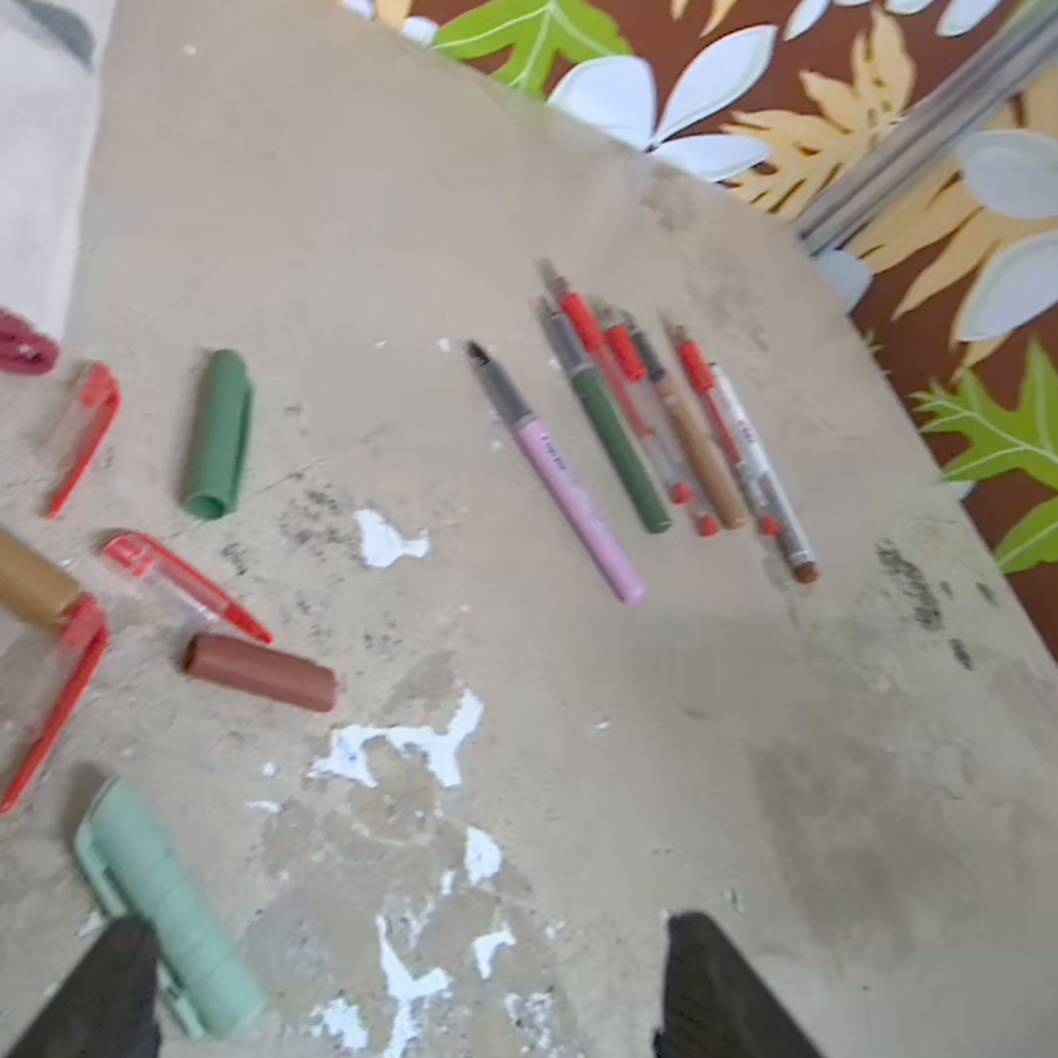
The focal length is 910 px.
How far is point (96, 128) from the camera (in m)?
0.322
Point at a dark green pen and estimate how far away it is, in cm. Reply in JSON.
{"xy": [585, 376], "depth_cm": 43.2}
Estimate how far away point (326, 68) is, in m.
0.460
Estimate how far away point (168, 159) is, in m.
0.351
